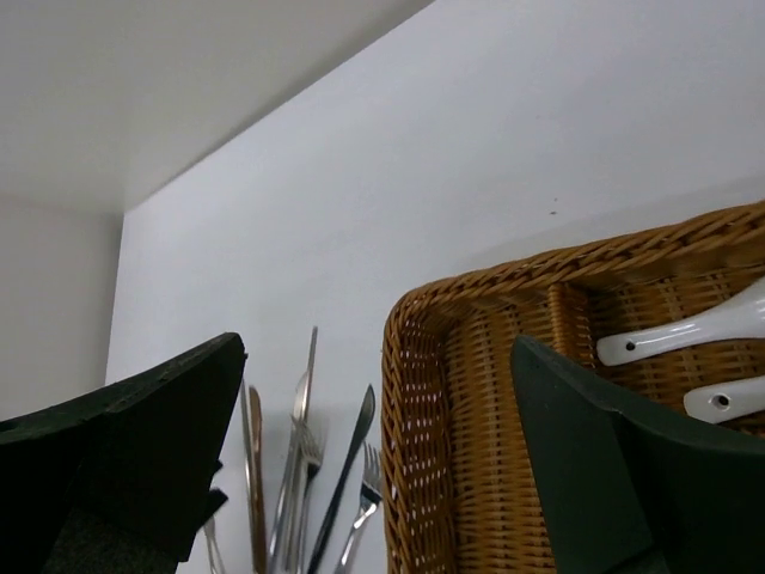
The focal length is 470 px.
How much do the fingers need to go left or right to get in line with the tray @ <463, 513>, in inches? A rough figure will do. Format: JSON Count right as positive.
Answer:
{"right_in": 2}
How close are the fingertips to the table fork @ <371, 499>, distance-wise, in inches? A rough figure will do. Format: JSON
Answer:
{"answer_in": 12}
